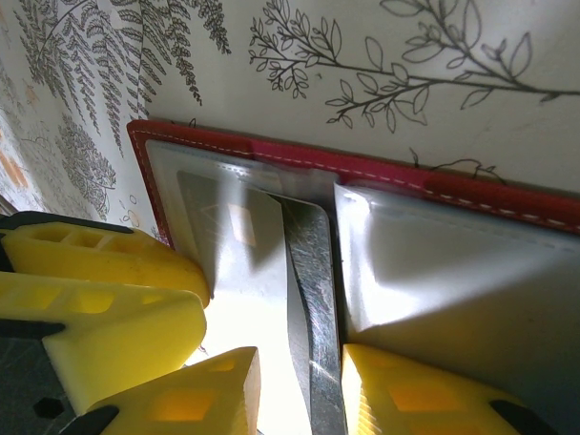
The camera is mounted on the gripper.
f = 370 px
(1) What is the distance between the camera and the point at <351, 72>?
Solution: The depth is 7 cm.
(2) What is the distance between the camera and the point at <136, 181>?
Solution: The depth is 15 cm.
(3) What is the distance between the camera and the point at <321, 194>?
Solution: The depth is 8 cm.
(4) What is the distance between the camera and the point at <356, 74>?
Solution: The depth is 6 cm.
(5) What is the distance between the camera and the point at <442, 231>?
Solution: The depth is 6 cm.
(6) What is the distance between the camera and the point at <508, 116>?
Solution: The depth is 5 cm.
